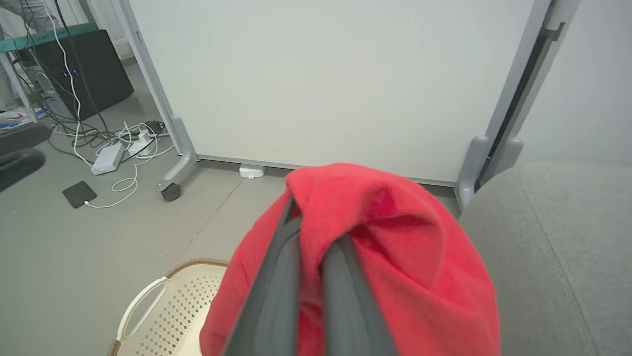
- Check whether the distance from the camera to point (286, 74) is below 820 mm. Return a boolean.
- True
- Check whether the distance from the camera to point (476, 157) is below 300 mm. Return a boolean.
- False
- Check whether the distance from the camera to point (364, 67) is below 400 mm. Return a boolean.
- False
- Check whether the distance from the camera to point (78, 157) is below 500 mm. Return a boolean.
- False
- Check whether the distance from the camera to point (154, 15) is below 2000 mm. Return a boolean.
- True
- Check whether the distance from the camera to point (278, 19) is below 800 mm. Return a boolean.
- True
